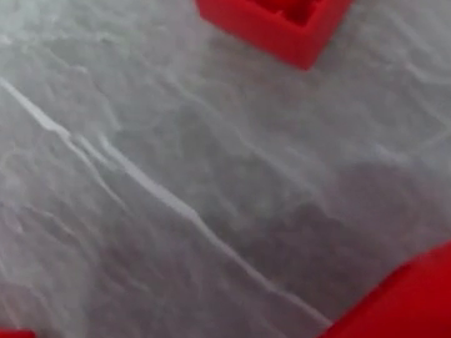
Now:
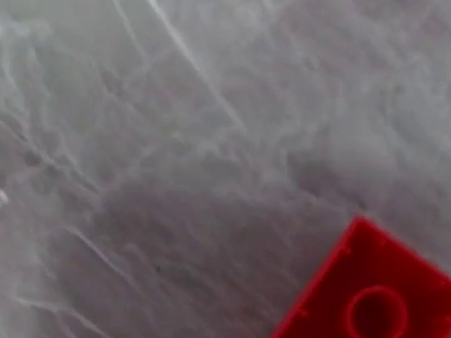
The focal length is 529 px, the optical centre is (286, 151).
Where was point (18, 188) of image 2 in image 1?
out of view
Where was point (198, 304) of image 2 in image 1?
out of view
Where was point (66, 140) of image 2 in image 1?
out of view
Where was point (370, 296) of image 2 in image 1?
out of view
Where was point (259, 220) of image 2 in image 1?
out of view
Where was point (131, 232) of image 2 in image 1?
out of view
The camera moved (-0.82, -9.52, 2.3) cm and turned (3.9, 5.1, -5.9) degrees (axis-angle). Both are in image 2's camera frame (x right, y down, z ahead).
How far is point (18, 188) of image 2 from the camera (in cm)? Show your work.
Match in image 1: out of view, so can't triangulate
Depth ≈ 12.9 cm
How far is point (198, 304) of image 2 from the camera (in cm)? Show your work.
Match in image 1: out of view, so can't triangulate
Depth ≈ 12.3 cm
